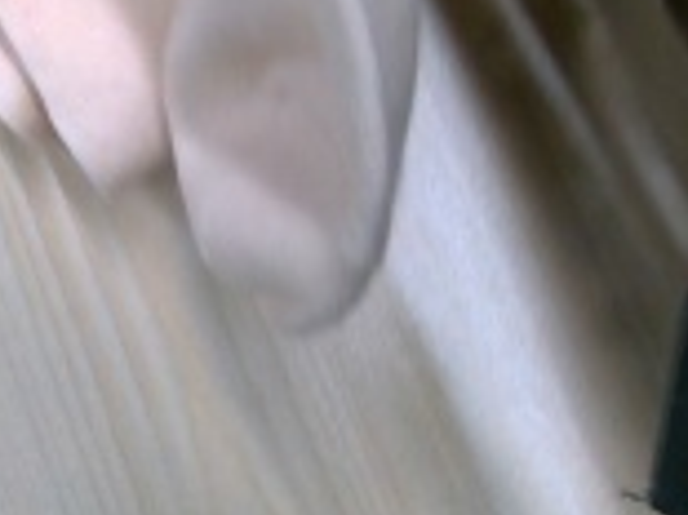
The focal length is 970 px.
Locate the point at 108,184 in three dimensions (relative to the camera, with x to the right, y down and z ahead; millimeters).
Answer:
(-38, -12, 154)

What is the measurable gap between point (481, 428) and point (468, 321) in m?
0.018

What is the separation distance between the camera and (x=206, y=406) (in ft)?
0.534

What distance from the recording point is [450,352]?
0.543 ft

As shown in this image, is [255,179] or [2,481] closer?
[255,179]

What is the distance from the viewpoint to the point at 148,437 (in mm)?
162

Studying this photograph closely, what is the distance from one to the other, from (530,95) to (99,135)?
71mm

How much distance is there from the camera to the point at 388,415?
16.4 centimetres

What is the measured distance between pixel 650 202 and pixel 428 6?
48mm

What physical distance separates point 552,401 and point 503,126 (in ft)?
0.149

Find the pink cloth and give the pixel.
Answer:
[197, 11]

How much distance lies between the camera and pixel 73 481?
16.1 centimetres

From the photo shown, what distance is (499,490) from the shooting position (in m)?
0.165

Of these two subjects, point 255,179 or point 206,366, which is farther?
point 206,366

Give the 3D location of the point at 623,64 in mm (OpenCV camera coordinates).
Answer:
(44, -31, 169)

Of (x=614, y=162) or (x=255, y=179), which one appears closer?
(x=255, y=179)

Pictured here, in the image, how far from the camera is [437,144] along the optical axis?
167mm

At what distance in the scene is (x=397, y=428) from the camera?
0.540 feet
